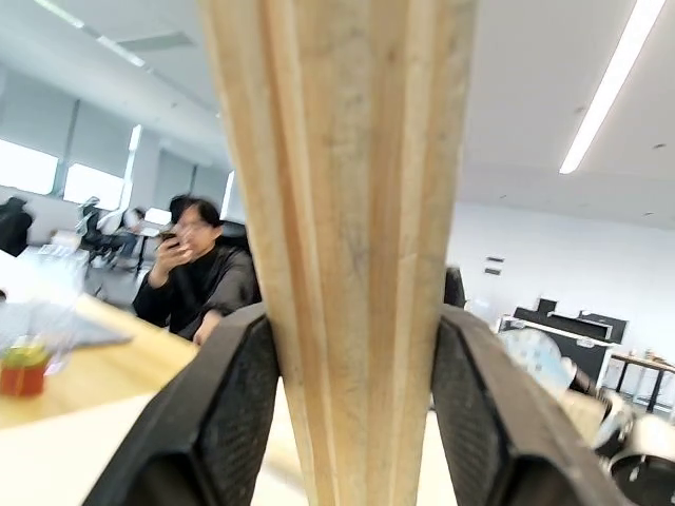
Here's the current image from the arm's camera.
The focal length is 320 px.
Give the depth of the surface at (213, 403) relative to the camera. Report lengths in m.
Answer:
0.057 metres
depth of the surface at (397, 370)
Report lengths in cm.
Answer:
8.2 centimetres
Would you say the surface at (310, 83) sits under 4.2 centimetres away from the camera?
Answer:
No
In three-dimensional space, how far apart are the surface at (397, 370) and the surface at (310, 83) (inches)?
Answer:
2.6 inches
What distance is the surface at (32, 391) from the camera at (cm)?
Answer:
44.1 centimetres
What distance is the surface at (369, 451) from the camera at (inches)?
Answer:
3.8 inches
